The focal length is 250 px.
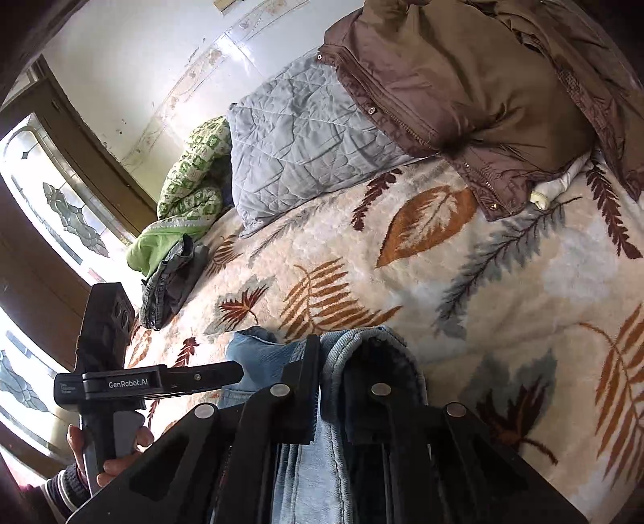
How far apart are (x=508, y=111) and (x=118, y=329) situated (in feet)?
1.43

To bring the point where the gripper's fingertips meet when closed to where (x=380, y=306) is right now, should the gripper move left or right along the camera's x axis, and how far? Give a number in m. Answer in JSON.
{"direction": "right", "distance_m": 0.055}

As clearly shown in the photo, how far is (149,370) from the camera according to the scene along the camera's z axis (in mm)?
123

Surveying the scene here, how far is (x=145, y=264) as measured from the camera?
0.70 m

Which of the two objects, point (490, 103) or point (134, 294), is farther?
point (134, 294)

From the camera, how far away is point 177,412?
0.984 ft

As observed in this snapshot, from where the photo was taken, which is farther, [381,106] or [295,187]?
[295,187]

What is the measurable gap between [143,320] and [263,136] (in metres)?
0.53

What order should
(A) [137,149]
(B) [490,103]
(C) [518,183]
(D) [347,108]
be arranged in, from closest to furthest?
(B) [490,103] < (C) [518,183] < (D) [347,108] < (A) [137,149]

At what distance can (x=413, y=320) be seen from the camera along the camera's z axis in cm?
22.0

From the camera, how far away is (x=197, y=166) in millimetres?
608

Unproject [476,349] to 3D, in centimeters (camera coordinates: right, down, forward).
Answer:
(12.0, 5.8, 16.7)

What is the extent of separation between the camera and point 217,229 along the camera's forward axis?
0.67 meters

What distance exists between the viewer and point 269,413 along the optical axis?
0.07 meters

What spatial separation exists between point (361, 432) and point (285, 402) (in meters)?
0.03

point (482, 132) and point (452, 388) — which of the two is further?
point (482, 132)

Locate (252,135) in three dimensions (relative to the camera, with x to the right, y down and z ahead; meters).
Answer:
(-0.173, -0.326, 0.490)

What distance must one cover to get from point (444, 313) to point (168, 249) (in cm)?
74.7

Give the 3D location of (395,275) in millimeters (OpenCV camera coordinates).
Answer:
(78, -1, 275)

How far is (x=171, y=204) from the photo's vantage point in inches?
25.38

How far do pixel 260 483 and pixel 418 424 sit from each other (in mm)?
48

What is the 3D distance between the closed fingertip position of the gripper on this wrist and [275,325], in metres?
0.21

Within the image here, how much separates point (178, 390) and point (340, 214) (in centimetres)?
35.2

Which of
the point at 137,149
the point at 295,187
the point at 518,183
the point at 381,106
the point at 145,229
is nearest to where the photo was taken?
the point at 518,183

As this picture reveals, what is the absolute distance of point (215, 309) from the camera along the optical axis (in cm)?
43.0

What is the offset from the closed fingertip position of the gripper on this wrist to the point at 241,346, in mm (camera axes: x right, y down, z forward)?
(-88, 34, 107)

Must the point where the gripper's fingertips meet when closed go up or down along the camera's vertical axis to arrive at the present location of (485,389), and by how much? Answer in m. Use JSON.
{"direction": "down", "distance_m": 0.051}
